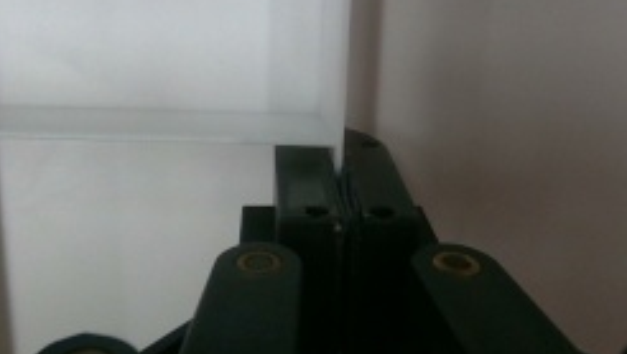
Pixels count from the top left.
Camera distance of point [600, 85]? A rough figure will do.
19 centimeters
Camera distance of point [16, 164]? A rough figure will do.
18 centimeters
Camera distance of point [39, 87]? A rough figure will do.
18 centimeters
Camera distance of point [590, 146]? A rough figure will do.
19 centimeters
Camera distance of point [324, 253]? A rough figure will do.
9 centimeters
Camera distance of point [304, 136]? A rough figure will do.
15 centimeters
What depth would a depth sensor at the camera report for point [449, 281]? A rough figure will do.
8 centimeters
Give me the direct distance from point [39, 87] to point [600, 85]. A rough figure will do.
18 centimeters
